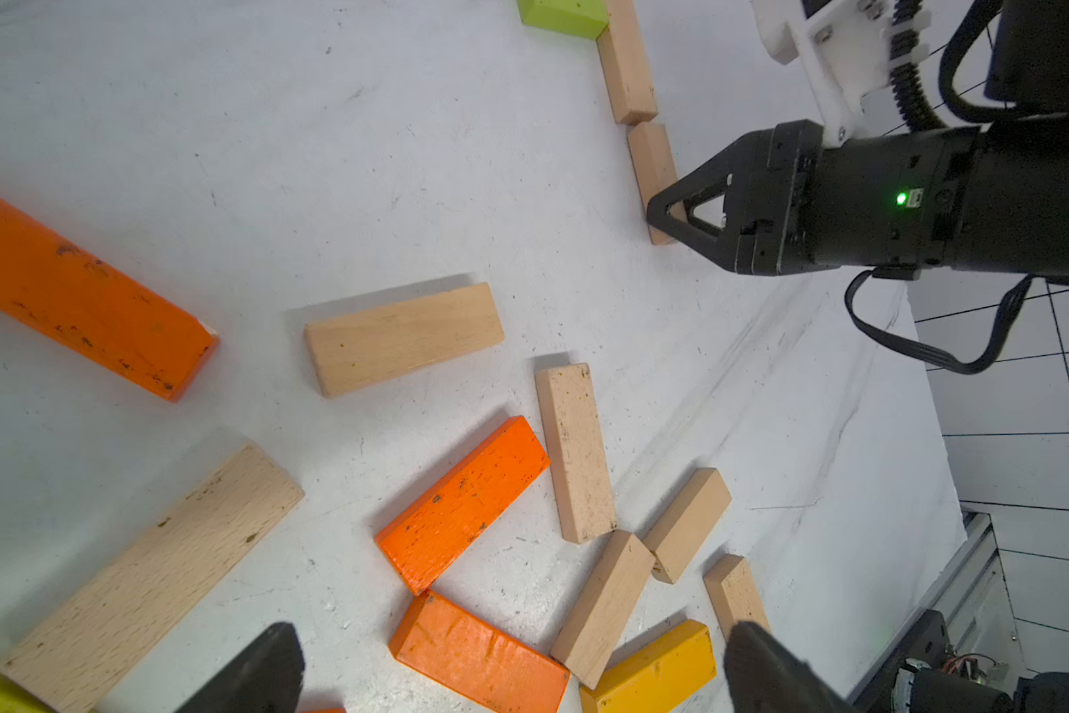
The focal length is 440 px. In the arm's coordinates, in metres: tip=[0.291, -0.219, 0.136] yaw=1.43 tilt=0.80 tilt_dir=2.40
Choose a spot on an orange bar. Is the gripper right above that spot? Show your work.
Orange bar: at (444, 642)
Going straight down, the gripper lands at: (365, 553)
Gap right in the image: about 0.032 m
Gap up in the image: about -0.036 m
Image right, in the arm's axes = (cos(yaw), sin(yaw)) = (cos(1.43), sin(1.43)) = (0.140, 0.990)
Image up, in the arm's axes = (-sin(yaw), cos(yaw)) = (-0.990, 0.140)
Move = gap right * image right + gap up * image up = 0.032 * (0.140, 0.990) + (-0.036) * (-0.990, 0.140) = (0.040, 0.027) m
Target = tip + move = (0.291, -0.219) + (0.040, 0.027) = (0.331, -0.192) m
Length of the move = sqrt(0.040^2 + 0.027^2) = 0.048 m
Lined up (within 0.02 m)? 0.048 >= 0.02, so no
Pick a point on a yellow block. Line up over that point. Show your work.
Yellow block: at (654, 681)
Going straight down, the gripper lands at: (365, 553)
Gap right in the image: about 0.157 m
Gap up in the image: about -0.075 m
Image right, in the arm's axes = (cos(yaw), sin(yaw)) = (cos(1.43), sin(1.43)) = (0.140, 0.990)
Image up, in the arm's axes = (-sin(yaw), cos(yaw)) = (-0.990, 0.140)
Move = gap right * image right + gap up * image up = 0.157 * (0.140, 0.990) + (-0.075) * (-0.990, 0.140) = (0.096, 0.145) m
Target = tip + move = (0.291, -0.219) + (0.096, 0.145) = (0.387, -0.074) m
Length of the move = sqrt(0.096^2 + 0.145^2) = 0.174 m
Lined up before moving (within 0.02 m)? 0.174 >= 0.02, so no
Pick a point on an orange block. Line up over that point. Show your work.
Orange block: at (97, 325)
Going straight down, the gripper lands at: (365, 553)
Gap right in the image: about -0.096 m
Gap up in the image: about 0.080 m
Image right, in the arm's axes = (cos(yaw), sin(yaw)) = (cos(1.43), sin(1.43)) = (0.140, 0.990)
Image up, in the arm's axes = (-sin(yaw), cos(yaw)) = (-0.990, 0.140)
Move = gap right * image right + gap up * image up = -0.096 * (0.140, 0.990) + 0.080 * (-0.990, 0.140) = (-0.093, -0.084) m
Target = tip + move = (0.291, -0.219) + (-0.093, -0.084) = (0.198, -0.303) m
Length of the move = sqrt((-0.093)^2 + (-0.084)^2) = 0.125 m
Lined up before moving (within 0.02 m)? 0.125 >= 0.02, so no
